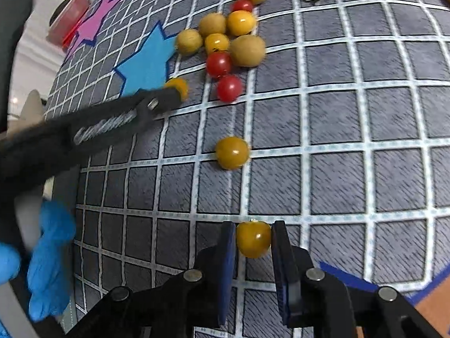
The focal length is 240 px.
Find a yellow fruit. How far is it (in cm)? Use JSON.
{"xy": [252, 236], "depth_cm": 12.1}
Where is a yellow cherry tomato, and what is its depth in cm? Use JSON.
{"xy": [215, 41], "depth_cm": 18.0}
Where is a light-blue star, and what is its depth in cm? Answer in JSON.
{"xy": [145, 69], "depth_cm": 23.2}
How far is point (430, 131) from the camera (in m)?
0.12
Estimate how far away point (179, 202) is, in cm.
17.6
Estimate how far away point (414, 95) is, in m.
0.13
